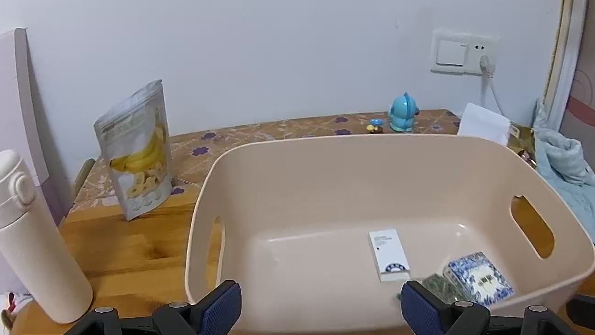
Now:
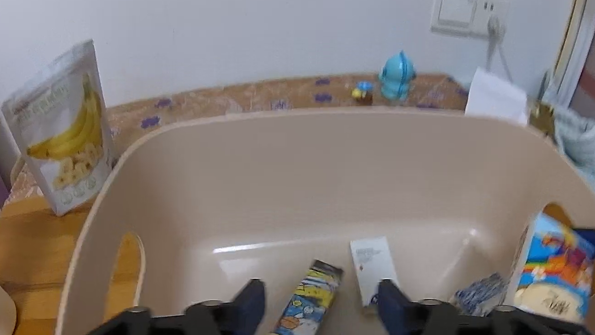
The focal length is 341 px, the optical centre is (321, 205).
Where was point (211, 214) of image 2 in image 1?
[267, 211]
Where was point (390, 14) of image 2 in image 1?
[395, 60]
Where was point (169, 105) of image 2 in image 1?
[214, 138]
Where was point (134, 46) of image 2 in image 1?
[183, 87]
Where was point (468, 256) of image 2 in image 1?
[460, 243]
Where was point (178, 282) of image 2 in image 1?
[241, 261]
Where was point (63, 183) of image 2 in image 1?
[135, 193]
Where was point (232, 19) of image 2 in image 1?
[266, 67]
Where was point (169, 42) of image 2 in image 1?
[213, 85]
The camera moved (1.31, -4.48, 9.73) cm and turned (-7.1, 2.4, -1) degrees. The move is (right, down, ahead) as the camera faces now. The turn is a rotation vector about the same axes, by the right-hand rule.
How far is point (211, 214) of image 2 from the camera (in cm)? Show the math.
Match in image 1: (267, 211)
Lens distortion: small
Corrected for the turn = (267, 211) rotated by (7.1, -2.4, 1) degrees = (252, 167)
Disparity in y = 167 - 214 = -47 px
Pixels from centre = 167 - 205 = -38 px
Depth = (focal length * move down - pixels from centre * move ahead) / disparity = (341 * (-4.48) - (-38) * 9.73) / (-47) = (-1527.68 - (-369.74)) / (-47) = -1157.94 / (-47) = 24.6 cm
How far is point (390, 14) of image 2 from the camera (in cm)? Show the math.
Match in image 1: (395, 60)
Lens distortion: too large to triangulate
Depth: about 48.8 cm
